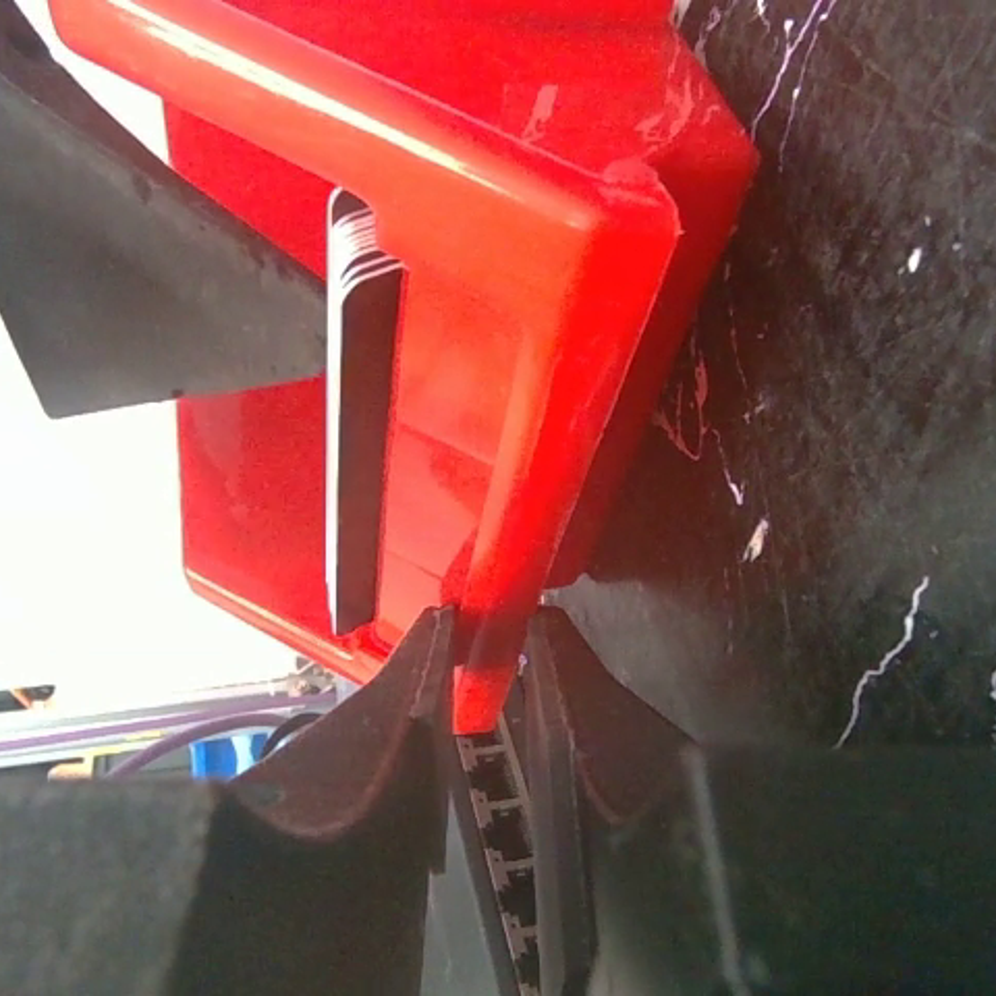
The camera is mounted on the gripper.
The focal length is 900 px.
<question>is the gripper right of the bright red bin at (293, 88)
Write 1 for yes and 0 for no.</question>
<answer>1</answer>
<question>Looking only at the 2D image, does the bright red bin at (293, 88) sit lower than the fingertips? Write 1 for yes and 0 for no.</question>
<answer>0</answer>
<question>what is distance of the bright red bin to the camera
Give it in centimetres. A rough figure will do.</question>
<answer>about 9 centimetres</answer>
